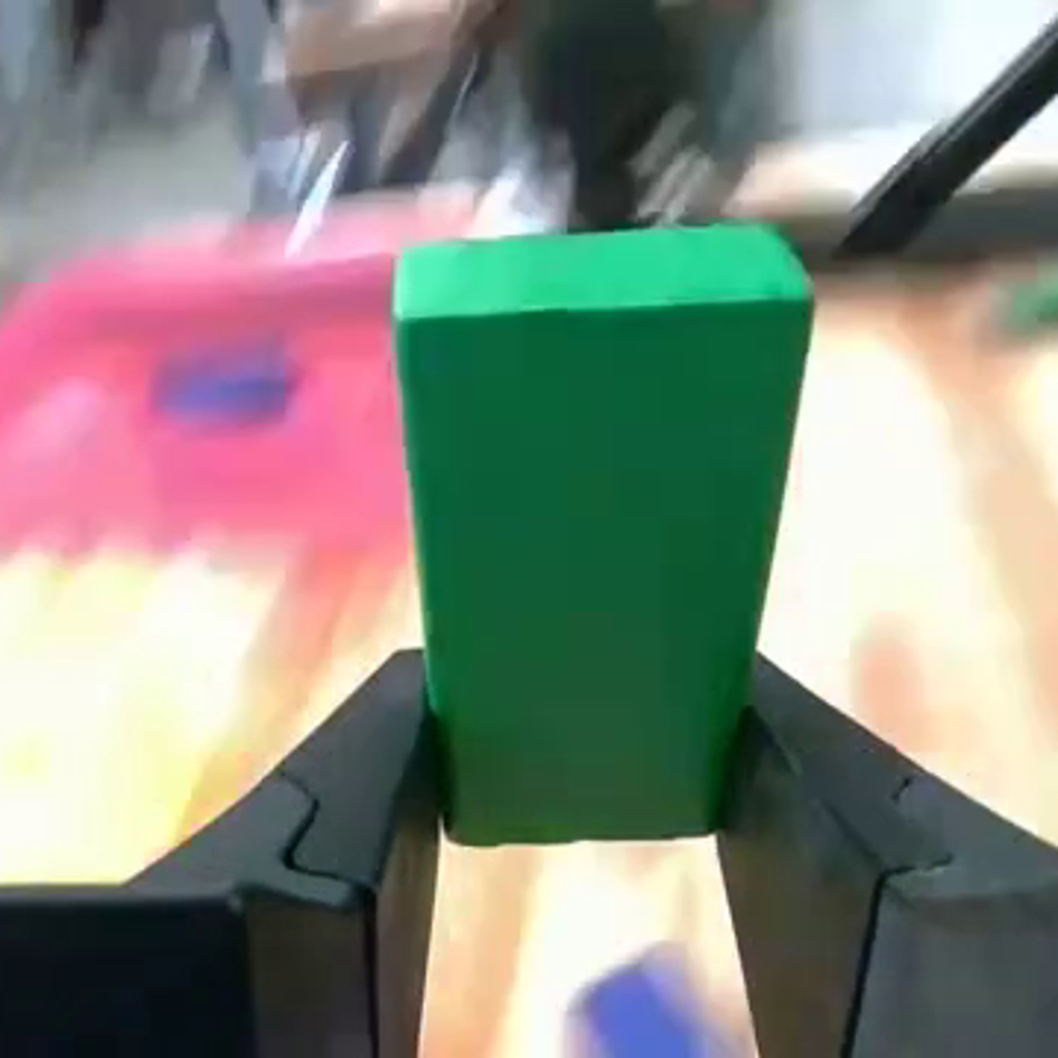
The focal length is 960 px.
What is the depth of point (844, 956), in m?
0.068
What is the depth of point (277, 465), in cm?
37.0
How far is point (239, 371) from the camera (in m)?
0.490
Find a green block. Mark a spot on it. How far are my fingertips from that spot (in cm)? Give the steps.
Where the fingertips would meet: pixel (568, 704), depth ≈ 11.0 cm
Green block: pixel (601, 351), depth ≈ 6.8 cm
Forward = object depth − fingertip depth = 6.8 − 11.0 = -4.2 cm
Right of the fingertips ≈ -0.1 cm
Down from the fingertips ≈ -3.2 cm
Distance = √(forward² + right² + down²) = √((-4.2)² + (-0.1)² + (-3.2)²) = 5.3 cm
